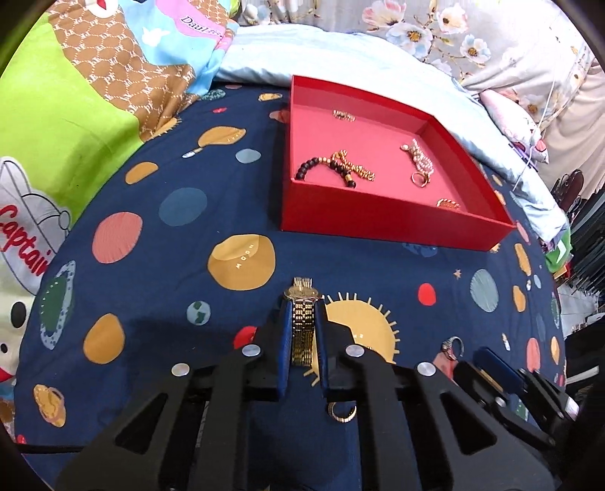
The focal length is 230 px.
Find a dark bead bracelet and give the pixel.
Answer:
(324, 168)

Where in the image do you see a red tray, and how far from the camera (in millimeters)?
(393, 217), 156 millimeters

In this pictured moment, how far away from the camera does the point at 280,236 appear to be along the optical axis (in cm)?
16.7

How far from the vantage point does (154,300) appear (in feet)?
0.40

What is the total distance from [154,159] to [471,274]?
0.34 m

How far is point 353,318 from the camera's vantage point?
0.477 ft

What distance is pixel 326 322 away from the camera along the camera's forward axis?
3.88 inches

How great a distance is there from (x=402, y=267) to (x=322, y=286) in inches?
2.78

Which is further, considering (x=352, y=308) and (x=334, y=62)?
(x=334, y=62)

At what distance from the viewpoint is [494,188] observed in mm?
329

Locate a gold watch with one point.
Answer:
(302, 325)

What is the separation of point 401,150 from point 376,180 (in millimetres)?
100

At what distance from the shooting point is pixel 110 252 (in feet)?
0.43

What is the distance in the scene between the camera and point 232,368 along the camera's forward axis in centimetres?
6.6

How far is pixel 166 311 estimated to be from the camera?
0.394 ft

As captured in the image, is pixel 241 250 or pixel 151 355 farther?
pixel 241 250

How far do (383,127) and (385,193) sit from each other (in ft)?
0.54

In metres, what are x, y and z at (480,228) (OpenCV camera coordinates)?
(0.164, -0.016, 0.169)

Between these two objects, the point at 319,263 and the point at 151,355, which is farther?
the point at 319,263

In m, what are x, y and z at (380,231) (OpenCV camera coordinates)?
(0.059, -0.011, 0.172)
